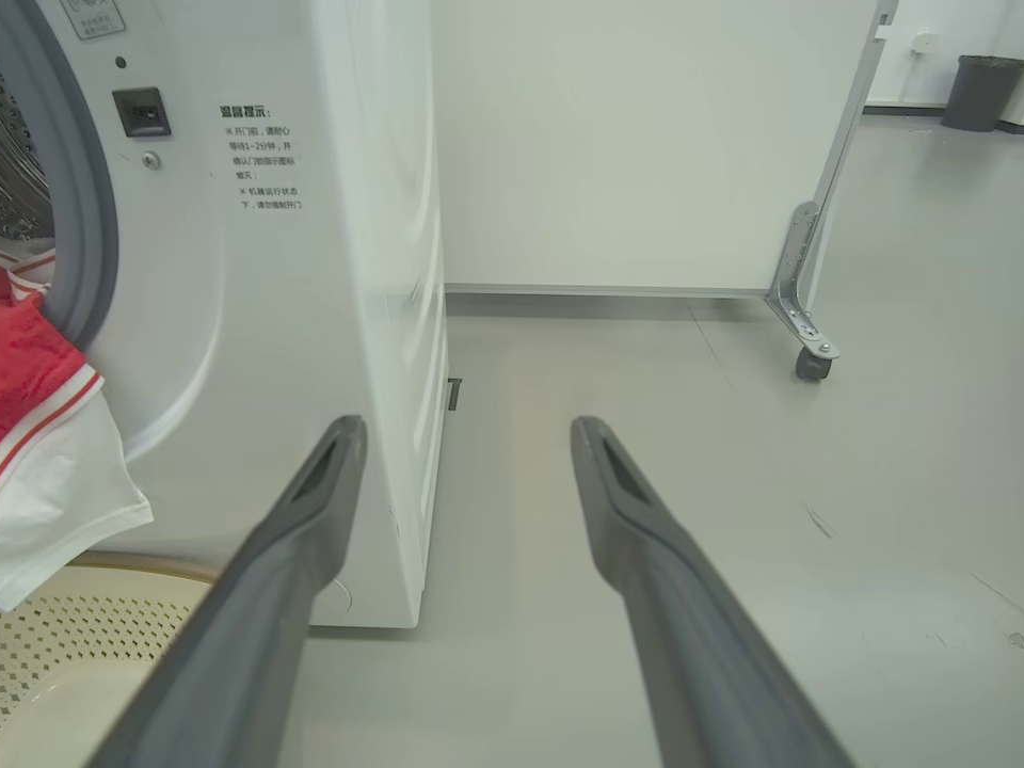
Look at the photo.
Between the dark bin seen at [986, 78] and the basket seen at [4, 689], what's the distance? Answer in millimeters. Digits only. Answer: 3292
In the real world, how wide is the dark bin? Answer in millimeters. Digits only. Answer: 212
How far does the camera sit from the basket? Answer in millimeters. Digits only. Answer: 435
